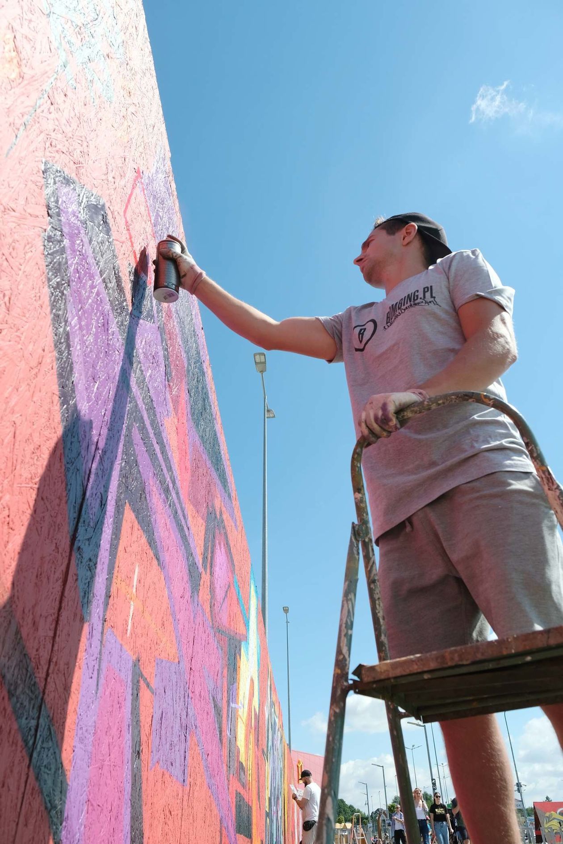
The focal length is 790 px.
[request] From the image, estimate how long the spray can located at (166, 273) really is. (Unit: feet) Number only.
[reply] 0.6
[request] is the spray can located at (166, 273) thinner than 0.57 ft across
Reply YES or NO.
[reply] YES
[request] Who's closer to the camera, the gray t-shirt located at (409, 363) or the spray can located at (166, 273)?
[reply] gray t-shirt
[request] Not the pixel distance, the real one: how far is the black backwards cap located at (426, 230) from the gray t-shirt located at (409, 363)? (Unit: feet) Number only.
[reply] 1.8
